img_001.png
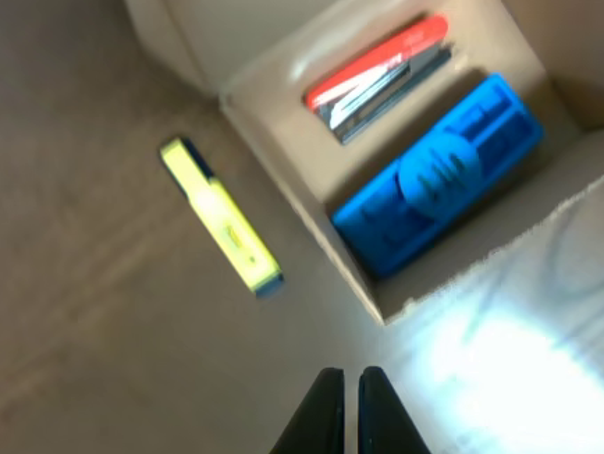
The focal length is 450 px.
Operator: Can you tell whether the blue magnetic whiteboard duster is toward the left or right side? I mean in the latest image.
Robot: right
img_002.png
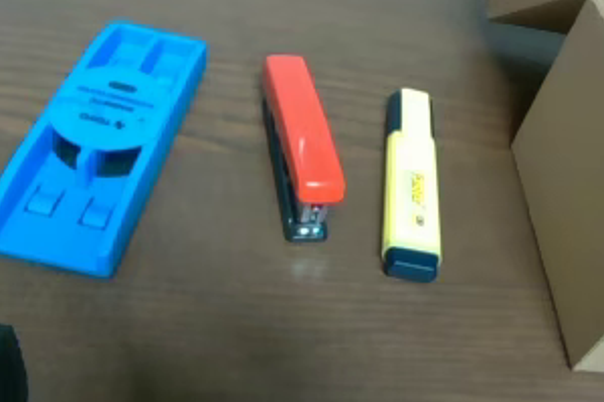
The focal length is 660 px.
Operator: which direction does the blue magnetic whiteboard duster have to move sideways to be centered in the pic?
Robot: right
